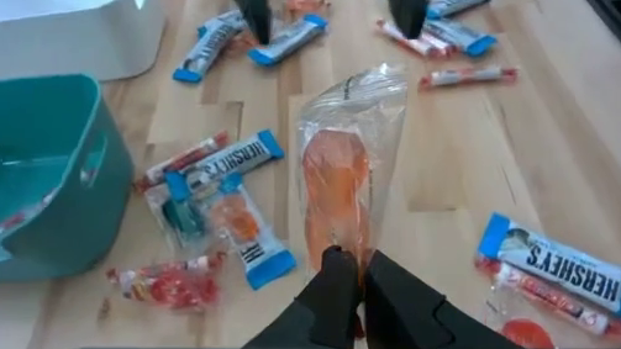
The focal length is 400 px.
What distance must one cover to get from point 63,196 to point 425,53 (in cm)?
32.3

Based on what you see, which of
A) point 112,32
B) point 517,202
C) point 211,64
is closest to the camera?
point 517,202

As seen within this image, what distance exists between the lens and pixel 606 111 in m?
0.32

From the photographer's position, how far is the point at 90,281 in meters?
0.28

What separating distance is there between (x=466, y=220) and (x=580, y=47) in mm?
232

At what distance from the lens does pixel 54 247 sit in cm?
25.1

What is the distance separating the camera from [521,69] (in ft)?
1.20

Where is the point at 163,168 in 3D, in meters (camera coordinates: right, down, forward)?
(-0.120, -0.005, 0.330)

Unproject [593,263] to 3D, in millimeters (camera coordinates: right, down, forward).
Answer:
(173, 54, 235)

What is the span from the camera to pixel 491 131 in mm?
325

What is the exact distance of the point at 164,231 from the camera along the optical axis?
11.90 inches

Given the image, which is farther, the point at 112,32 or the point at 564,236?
the point at 112,32

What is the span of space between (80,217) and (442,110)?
11.37 inches

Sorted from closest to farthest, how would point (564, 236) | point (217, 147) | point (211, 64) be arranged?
point (564, 236), point (217, 147), point (211, 64)

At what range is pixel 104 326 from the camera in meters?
0.26

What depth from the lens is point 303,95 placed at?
0.38 metres

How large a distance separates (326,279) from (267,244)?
0.640ft

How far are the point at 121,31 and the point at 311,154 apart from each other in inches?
13.98

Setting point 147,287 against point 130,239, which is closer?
point 147,287

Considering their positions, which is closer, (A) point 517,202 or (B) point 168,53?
(A) point 517,202

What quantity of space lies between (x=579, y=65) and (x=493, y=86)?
0.275 ft

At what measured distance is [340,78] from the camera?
390 millimetres

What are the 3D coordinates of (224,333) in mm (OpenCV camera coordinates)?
(-55, 101, 249)
